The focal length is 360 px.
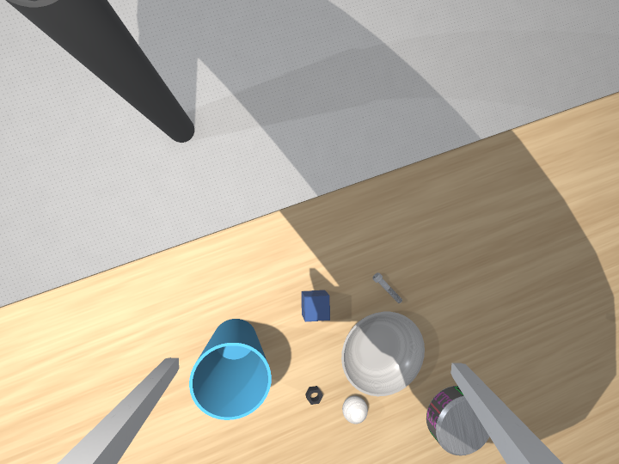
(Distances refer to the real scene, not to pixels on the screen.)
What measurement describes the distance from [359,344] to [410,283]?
108mm

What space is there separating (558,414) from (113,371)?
25.12 inches

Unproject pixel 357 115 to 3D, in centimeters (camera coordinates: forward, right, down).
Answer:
(131.1, 17.5, -42.7)

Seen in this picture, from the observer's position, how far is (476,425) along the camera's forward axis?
483mm

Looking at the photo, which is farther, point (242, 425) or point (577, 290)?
point (577, 290)

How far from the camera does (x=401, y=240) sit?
0.480 m

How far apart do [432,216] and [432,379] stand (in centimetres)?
23.0

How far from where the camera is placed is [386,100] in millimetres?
1324

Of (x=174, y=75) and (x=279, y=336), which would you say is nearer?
(x=279, y=336)

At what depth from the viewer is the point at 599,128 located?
1.700ft

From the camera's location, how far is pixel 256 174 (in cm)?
126.7

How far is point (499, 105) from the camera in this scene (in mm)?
1403

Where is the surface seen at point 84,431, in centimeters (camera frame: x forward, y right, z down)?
(43.2, -27.1, 24.1)

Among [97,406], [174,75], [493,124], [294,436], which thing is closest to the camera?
[97,406]

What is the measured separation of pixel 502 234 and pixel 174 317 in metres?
0.454

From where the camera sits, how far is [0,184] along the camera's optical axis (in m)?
1.135

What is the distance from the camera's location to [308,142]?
128.8 centimetres
